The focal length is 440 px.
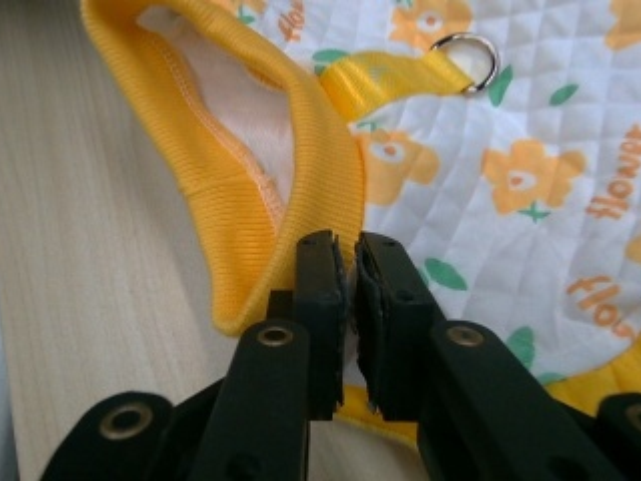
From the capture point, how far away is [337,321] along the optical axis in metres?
0.074

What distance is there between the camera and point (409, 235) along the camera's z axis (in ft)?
0.331

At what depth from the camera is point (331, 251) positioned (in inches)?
3.44

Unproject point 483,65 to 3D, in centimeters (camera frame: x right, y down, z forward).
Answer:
(5.4, -5.8, 14.6)

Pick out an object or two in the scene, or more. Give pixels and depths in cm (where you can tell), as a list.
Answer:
- garment [563, 171]: 12.9 cm
- yellow collar [285, 171]

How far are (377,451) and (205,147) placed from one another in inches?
3.65

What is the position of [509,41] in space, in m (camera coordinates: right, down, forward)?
(0.065, -0.069, 0.151)

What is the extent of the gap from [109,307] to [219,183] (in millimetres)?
68

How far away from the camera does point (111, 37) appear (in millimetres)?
111

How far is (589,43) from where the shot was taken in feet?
0.466

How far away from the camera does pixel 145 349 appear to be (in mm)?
134

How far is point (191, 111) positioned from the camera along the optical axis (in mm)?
118

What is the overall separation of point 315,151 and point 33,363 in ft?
0.375

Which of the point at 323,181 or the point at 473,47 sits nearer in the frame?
the point at 323,181

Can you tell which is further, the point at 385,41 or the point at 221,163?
the point at 385,41

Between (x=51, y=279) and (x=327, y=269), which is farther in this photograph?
(x=51, y=279)

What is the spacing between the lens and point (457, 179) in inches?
4.29

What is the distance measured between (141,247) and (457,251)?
4.16 inches
